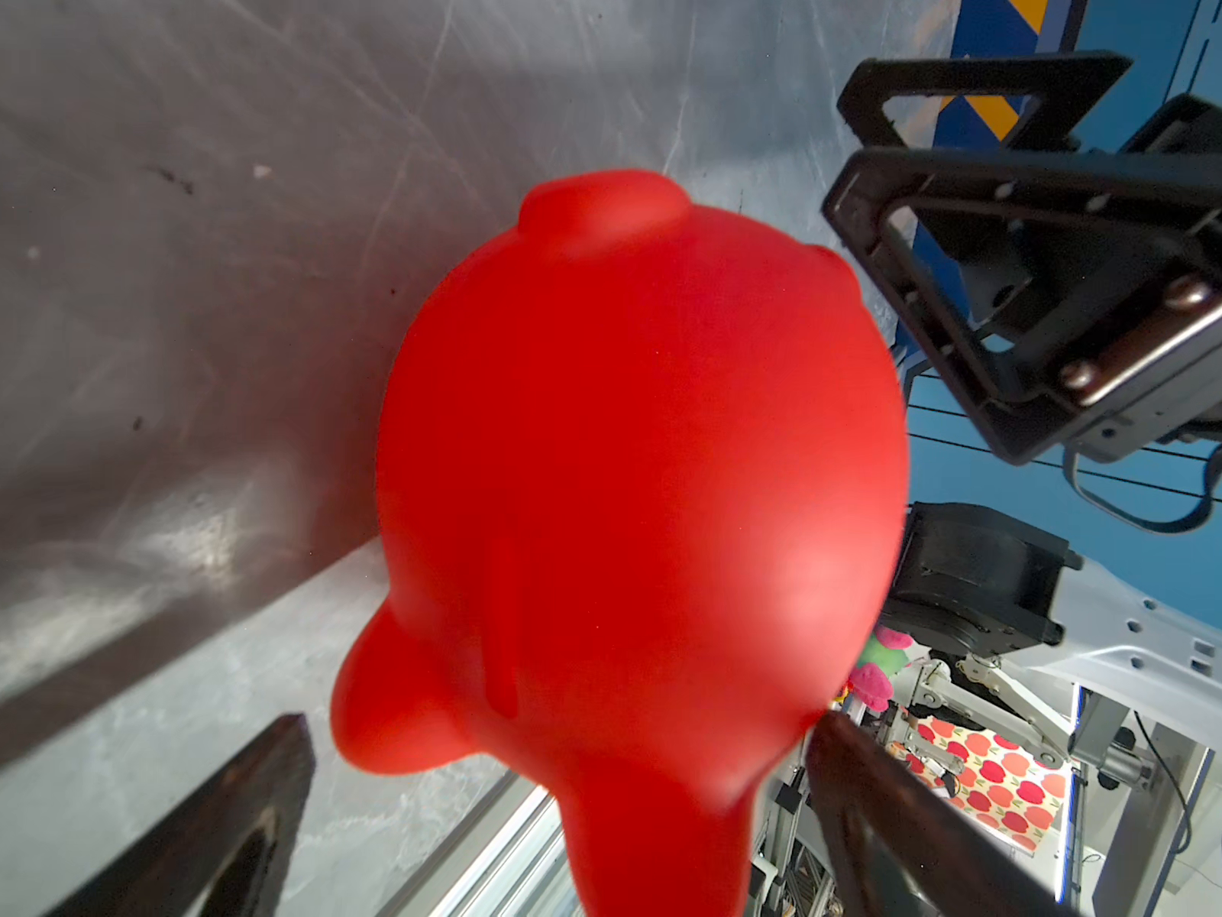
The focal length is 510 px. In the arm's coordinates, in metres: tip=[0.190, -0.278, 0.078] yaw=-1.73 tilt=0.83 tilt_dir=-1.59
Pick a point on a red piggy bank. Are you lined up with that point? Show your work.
Red piggy bank: at (612, 689)
Where the gripper would land, going straight down: (563, 741)
Error right in the image ≈ -0.004 m
Error up in the image ≈ 0.024 m
Image right, in the arm's axes = (cos(yaw), sin(yaw)) = (cos(-1.73), sin(-1.73)) = (-0.159, -0.987)
Image up, in the arm's axes = (-sin(yaw), cos(yaw)) = (0.987, -0.159)
Move = error right · image right + error up · image up = -0.004 · (-0.159, -0.987) + 0.024 · (0.987, -0.159) = (0.024, 0.000) m
New position = tip + move = (0.190, -0.278) + (0.024, 0.000) = (0.214, -0.278) m
Length of the move = √(0.024² + 0.000²) = 0.024 m
Lined up (within 0.02 m)? 0.024 ≥ 0.02, so no
